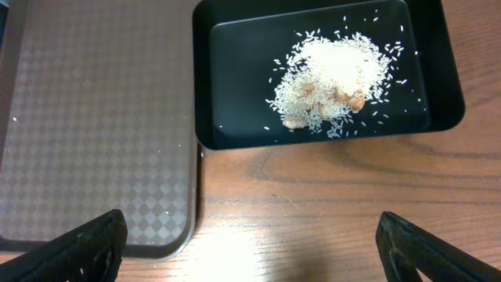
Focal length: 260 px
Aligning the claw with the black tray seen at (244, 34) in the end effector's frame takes 0.007 m left and 0.059 m up.
